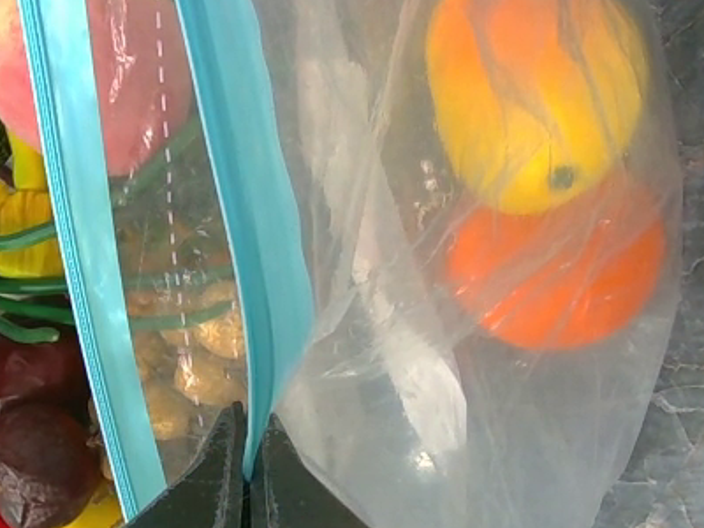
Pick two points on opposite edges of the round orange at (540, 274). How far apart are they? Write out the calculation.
Real size ≈ 8.5 cm
Edges: (454, 291), (665, 250)
Size in the image = √((665 - 454)² + (291 - 250)²) = 215 px
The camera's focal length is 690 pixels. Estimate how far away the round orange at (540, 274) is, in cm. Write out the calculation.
Distance = focal length × real size / size in the image = 690 × 8.5 / 215 = 27.3 cm
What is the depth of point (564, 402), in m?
0.299
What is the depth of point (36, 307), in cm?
28.9
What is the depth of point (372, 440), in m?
0.284
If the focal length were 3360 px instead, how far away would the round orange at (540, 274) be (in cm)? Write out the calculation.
Distance = focal length × real size / size in the image = 3360 × 8.5 / 215 = 132.8 cm
